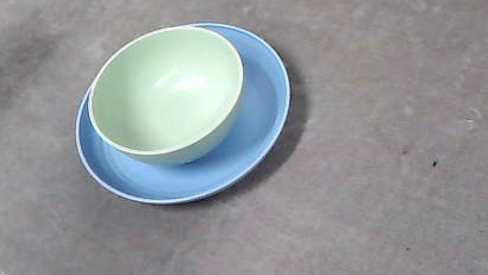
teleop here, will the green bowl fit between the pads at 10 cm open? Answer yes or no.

No

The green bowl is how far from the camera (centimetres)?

50.5 cm

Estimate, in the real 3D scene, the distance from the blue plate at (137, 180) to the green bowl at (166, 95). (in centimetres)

8.8 cm

